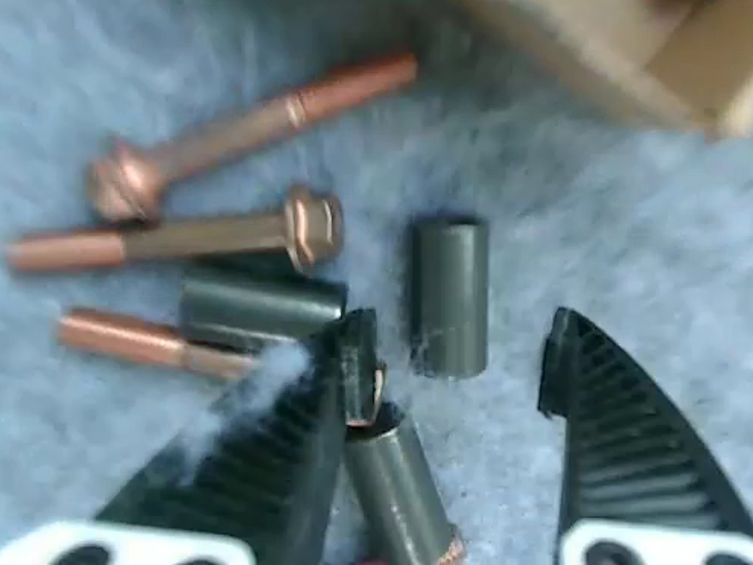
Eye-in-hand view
The loose sleeve at [451, 291]: how wide in cm? Just the number.
Answer:
1.8
Could you tell me how long the loose sleeve at [451, 291] is in the real world in cm? Just the number.
Answer:
3.5
Camera-to-bolt at [130, 338] range in cm? Just the number.
Answer:
15.2
How far does the loose sleeve at [451, 291] lie from the point of view of this shot in cm? Just the number.
Answer:
14.6
